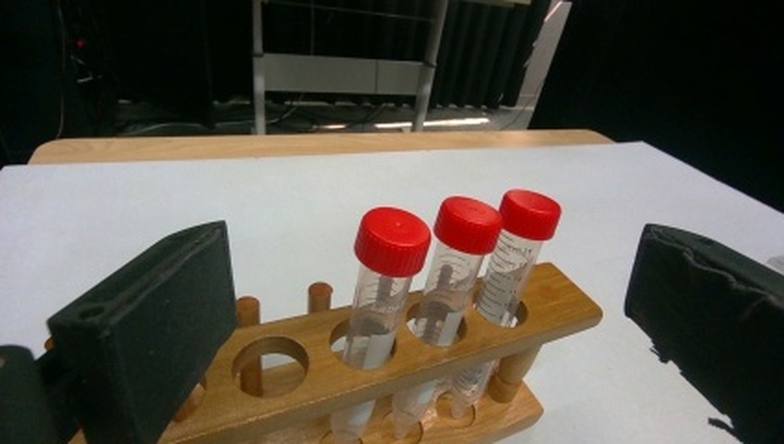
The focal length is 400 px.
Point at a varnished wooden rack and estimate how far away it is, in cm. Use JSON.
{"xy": [315, 385], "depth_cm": 12.1}
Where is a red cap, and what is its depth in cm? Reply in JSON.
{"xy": [392, 235], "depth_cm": 11.1}
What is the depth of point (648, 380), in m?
0.25
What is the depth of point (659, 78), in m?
1.14
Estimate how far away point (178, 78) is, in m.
1.53
